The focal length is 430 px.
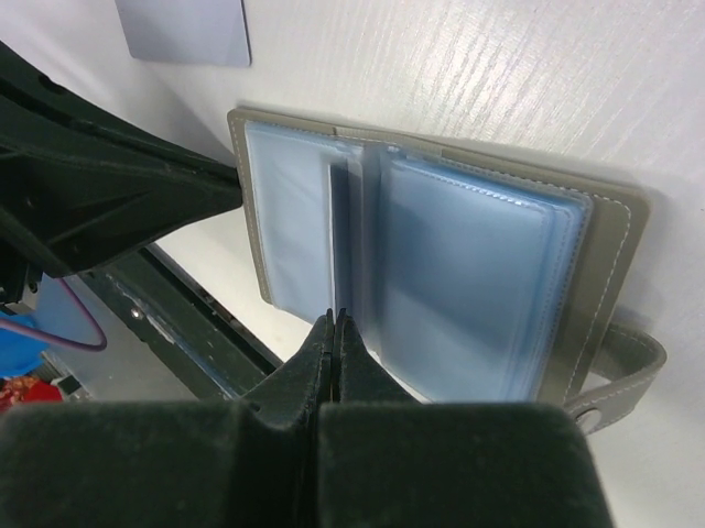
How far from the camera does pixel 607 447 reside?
0.504ft

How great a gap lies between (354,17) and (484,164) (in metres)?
0.06

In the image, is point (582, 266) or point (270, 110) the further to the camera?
point (270, 110)

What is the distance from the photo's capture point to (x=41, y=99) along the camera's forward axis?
0.15m

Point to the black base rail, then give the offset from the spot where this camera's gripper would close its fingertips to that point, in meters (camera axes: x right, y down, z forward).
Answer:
(187, 319), offset (-0.123, 0.021, 0.182)

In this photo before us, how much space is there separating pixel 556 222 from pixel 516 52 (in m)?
0.05

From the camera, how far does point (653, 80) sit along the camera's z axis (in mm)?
98

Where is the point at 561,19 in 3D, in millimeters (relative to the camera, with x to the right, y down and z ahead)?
(50, -60, 103)

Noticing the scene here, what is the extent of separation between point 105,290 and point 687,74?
448 millimetres

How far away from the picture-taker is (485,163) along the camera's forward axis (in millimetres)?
129

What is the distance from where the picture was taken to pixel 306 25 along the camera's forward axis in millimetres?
146

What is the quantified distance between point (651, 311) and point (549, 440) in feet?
0.38

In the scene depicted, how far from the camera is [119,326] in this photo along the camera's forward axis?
0.44m

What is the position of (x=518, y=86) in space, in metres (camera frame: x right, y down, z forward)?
(0.044, -0.049, 0.116)

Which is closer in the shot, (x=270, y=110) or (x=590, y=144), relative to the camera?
(x=590, y=144)

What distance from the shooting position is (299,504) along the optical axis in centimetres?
6.3

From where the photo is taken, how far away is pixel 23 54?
0.28 m

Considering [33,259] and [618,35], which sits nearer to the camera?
[618,35]
